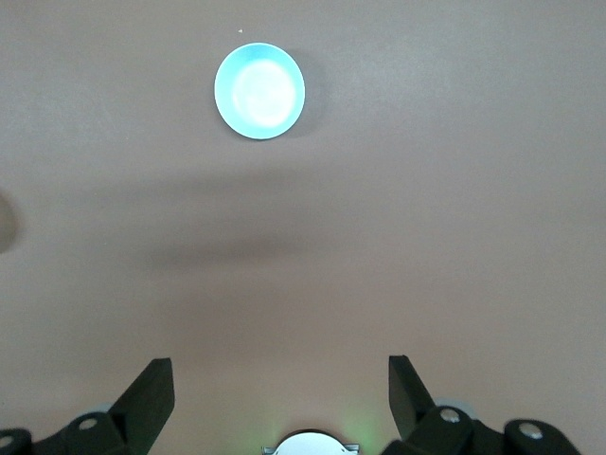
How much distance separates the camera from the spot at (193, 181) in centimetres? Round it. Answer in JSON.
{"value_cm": 55}
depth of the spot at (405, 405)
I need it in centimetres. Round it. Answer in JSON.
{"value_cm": 12}
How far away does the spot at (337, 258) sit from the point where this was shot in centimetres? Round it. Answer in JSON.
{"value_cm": 58}
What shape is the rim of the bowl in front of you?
The bowl's rim is round.
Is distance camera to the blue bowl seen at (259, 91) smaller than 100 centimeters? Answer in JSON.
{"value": true}
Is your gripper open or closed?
Your gripper is open, with its two fingers spread apart.
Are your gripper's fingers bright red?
No, they're black.
